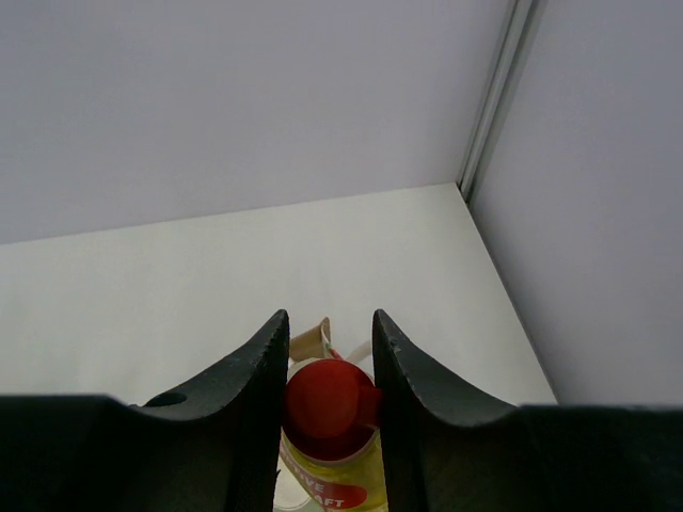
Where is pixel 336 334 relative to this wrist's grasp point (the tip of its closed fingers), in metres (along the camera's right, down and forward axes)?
(-0.003, 0.080, 0.414)

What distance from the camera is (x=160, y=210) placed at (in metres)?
0.66

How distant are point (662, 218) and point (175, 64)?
0.52m

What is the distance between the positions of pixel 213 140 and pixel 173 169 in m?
0.08

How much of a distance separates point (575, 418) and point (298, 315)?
556 mm

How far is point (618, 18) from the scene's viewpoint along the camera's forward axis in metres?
0.37

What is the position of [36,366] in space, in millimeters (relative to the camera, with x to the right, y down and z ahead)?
(-397, 139, 538)

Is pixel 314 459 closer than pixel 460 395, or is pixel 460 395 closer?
pixel 460 395

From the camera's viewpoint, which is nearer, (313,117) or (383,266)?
(313,117)

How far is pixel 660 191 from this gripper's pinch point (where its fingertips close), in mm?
352

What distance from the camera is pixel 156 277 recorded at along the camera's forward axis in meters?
0.62

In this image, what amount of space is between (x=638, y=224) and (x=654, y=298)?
0.224 ft

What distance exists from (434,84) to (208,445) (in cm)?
59.0

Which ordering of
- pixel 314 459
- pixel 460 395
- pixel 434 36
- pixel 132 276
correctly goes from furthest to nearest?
pixel 132 276
pixel 434 36
pixel 314 459
pixel 460 395

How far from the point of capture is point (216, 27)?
1.488ft

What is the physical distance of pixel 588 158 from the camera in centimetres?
43.1

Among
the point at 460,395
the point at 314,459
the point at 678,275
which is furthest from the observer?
the point at 678,275

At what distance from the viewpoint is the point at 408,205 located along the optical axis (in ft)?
2.29

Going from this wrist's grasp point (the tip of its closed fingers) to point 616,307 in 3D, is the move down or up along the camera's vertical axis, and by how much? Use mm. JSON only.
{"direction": "down", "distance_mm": 29}

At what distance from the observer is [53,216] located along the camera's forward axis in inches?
24.67

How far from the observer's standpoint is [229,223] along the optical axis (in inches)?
26.68

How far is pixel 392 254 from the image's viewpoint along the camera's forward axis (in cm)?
64.0

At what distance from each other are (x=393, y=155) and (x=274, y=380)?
59.0 centimetres

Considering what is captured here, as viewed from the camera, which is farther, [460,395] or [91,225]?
[91,225]

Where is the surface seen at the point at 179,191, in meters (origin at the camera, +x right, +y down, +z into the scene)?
(-0.245, -0.104, 0.633)

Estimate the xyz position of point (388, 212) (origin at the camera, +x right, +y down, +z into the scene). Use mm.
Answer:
(78, -77, 688)

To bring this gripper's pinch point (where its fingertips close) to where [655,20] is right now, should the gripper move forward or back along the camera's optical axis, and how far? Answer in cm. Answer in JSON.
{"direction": "forward", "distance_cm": 18.5}
